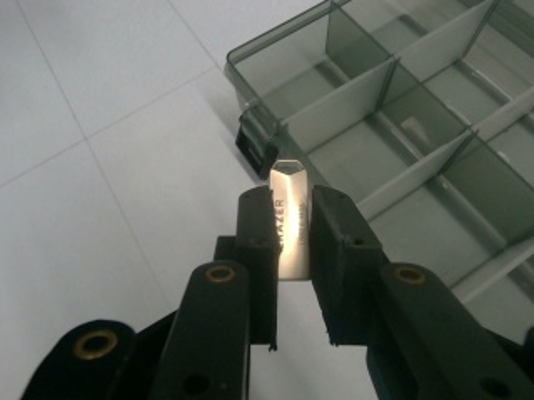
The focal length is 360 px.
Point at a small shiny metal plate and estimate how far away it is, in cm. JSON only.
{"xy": [289, 175], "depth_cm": 9.2}
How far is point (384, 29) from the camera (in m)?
0.225
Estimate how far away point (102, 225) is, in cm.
19.4
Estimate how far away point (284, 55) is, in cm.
19.7
